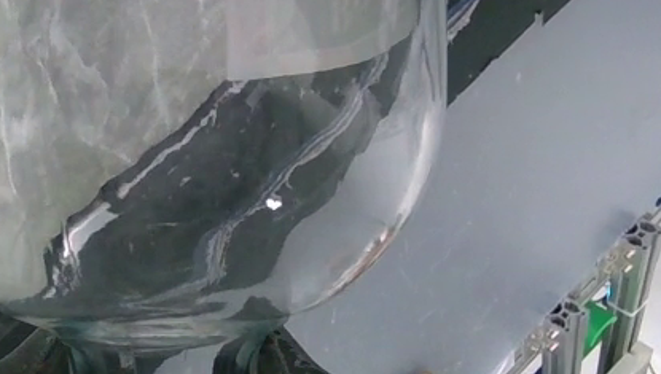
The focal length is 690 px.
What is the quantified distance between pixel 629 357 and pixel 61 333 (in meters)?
0.994

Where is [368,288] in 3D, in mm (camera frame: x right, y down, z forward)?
(23, 65, 445)

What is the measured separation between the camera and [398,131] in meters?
0.098

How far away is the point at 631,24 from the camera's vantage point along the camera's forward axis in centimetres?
51.7

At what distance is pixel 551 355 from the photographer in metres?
0.805

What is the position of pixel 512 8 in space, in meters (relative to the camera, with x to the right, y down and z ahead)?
(0.094, -0.094, 0.398)

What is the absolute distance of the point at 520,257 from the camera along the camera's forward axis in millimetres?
595

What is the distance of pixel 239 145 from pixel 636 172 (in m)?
0.666

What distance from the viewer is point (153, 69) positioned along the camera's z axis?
0.081m

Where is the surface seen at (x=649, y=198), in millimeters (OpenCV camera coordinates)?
(313, 14, 757)

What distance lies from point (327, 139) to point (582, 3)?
406 mm

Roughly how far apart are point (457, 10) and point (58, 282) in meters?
0.310

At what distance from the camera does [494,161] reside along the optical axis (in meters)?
0.478

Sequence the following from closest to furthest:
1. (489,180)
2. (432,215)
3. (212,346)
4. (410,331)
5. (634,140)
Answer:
(212,346) < (432,215) < (489,180) < (410,331) < (634,140)

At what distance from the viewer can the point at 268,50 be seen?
8.5 centimetres

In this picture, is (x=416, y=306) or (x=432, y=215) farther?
(x=416, y=306)

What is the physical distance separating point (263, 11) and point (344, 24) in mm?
11

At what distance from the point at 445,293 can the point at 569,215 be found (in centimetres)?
16.0

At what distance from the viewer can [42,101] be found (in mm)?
80

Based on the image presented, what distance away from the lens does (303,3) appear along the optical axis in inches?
3.38

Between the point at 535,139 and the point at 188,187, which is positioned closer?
the point at 188,187

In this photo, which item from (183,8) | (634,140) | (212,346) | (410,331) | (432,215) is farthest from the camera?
(634,140)

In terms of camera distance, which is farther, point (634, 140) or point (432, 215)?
point (634, 140)
